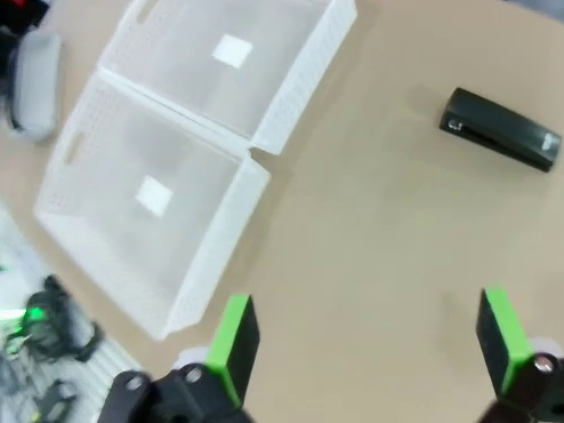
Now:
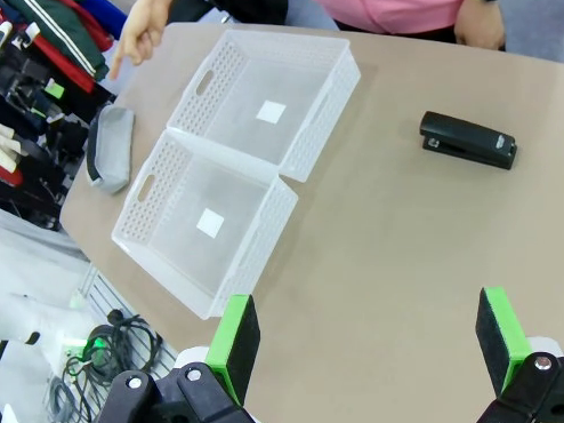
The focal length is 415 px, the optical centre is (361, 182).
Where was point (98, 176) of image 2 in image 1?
[19, 125]
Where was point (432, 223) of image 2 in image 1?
[447, 230]
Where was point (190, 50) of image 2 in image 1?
out of view
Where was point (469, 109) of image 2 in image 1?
[501, 83]
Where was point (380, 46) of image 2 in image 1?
out of view
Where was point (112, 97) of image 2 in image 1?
[45, 10]
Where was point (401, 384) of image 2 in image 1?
[401, 417]
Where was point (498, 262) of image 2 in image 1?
[524, 287]
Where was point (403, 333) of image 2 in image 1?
[405, 361]
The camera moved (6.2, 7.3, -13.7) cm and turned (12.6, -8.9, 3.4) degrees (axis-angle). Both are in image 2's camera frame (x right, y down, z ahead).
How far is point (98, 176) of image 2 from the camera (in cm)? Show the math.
Same point in image 1: (19, 125)
Lens distortion: too large to triangulate
Estimated depth ≈ 72.1 cm
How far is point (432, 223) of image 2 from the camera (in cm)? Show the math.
Same point in image 1: (447, 230)
Lens distortion: small
With the camera's turn undone = (447, 230) rotated by (-12.6, 8.9, -3.4) degrees = (530, 324)
Disparity in y = 324 - 223 = 101 px
Pixels from centre = 324 - 182 = 142 px
Depth = (focal length · move down - pixels from centre · move ahead) / disparity = (415 · 7.3 - 142 · (-13.7)) / 101 = (3029.5 - (-1945.4)) / 101 = 4974.9 / 101 = 49.3 cm
